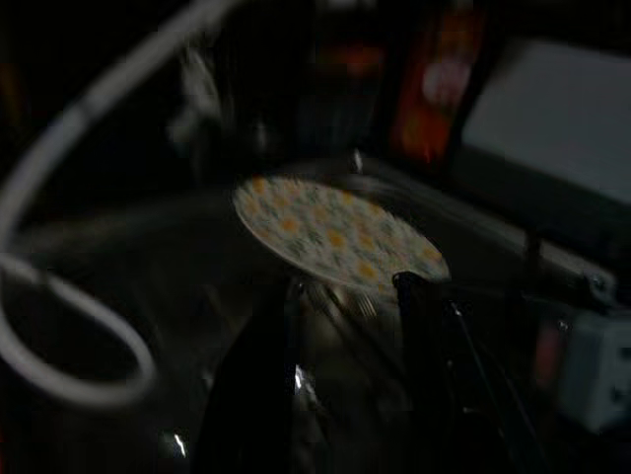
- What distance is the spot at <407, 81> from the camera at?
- Somewhere near 629 mm.
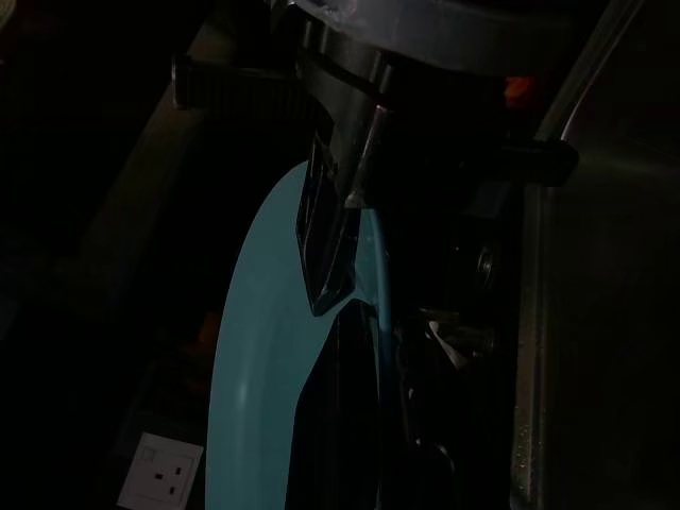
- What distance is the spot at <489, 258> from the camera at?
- Somewhere near 567 mm.
